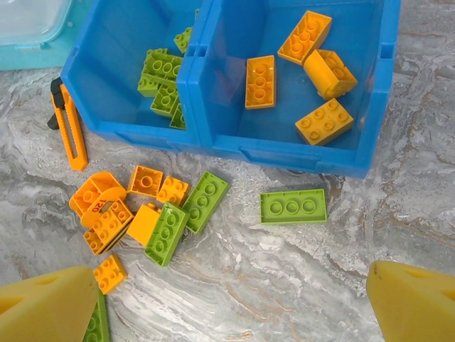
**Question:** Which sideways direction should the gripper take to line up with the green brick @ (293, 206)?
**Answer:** right

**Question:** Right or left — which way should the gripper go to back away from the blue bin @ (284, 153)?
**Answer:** left

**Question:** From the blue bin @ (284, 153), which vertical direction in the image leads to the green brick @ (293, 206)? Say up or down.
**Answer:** down

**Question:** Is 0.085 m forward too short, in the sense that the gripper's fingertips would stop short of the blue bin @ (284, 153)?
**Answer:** yes

